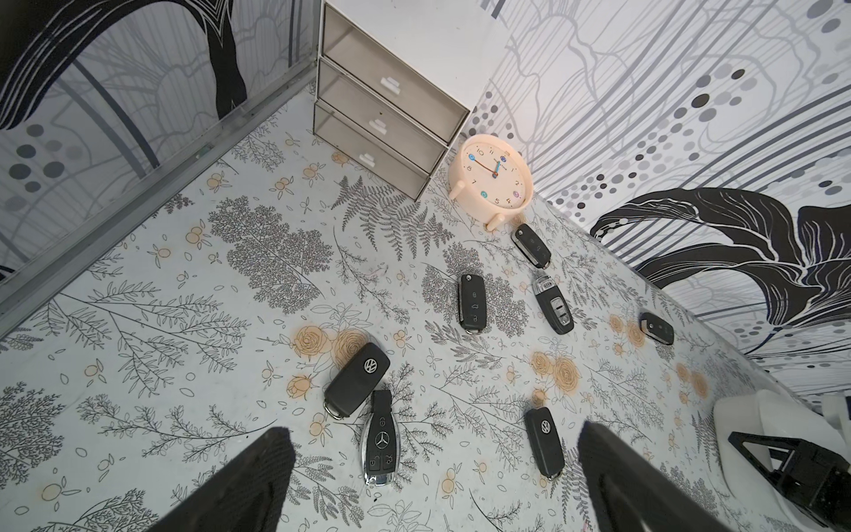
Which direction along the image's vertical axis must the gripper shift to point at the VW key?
down

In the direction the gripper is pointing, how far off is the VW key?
about 156 millimeters

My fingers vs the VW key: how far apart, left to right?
right 129 millimeters

